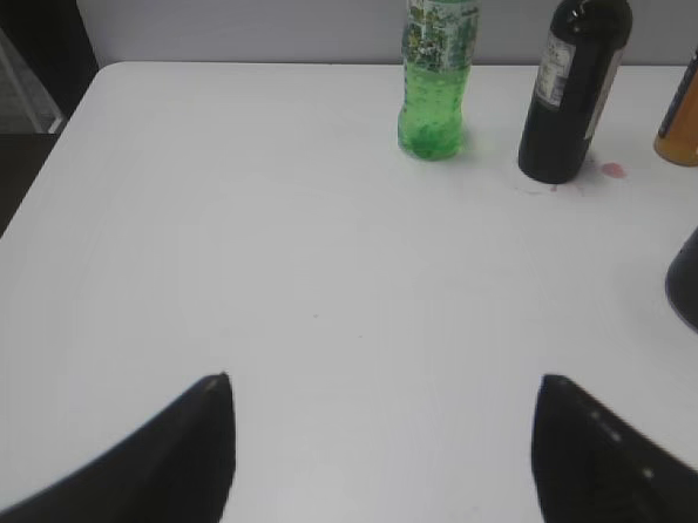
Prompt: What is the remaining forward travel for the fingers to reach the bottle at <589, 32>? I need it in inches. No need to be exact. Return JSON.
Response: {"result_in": 15}

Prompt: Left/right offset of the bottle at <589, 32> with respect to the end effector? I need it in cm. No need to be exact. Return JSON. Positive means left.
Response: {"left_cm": -16}

